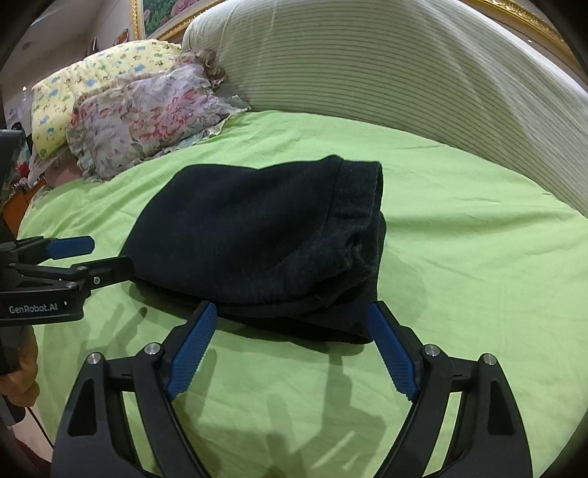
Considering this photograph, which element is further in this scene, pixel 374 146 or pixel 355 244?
pixel 374 146

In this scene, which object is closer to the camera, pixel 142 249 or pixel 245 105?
pixel 142 249

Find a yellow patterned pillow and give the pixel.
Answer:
(92, 85)

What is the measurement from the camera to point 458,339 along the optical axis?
5.37 inches

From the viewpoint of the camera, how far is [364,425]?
0.109 meters

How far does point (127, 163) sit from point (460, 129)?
27.36 inches

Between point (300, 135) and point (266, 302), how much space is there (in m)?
0.314

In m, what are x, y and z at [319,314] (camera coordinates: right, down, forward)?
(0.017, 0.046, 0.133)

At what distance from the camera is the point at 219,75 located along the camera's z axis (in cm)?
45.7

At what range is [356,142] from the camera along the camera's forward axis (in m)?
0.327

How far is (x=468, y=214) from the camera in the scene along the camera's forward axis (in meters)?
0.209

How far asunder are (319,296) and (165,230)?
143 millimetres

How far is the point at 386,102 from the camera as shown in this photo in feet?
1.063

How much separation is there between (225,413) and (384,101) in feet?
1.562

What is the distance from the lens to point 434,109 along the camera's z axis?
28.2 centimetres

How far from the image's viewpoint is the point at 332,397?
0.126 meters

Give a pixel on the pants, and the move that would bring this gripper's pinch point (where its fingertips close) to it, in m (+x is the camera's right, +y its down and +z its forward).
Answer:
(257, 235), offset (-0.025, -0.040, 0.023)

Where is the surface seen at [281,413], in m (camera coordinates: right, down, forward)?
(-0.007, 0.119, 0.121)

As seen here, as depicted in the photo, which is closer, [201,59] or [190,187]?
[190,187]
